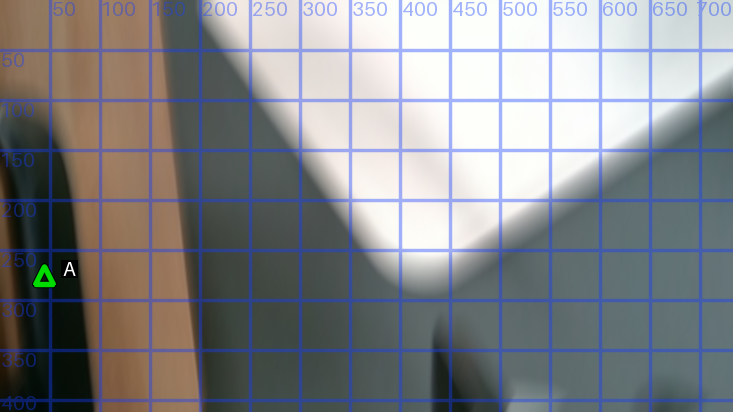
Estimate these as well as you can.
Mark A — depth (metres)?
0.120
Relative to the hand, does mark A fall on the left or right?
left
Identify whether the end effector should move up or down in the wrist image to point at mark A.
up
